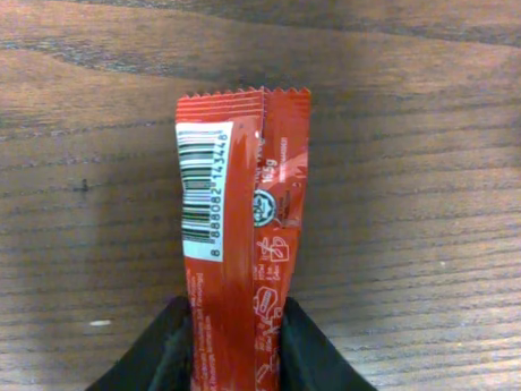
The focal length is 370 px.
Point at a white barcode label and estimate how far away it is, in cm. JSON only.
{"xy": [202, 137], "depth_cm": 8.5}
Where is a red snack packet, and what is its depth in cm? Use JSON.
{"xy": [240, 224], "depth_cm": 8.1}
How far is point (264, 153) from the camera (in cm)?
8.2
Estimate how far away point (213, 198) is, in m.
0.083
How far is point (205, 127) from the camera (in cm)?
8.5
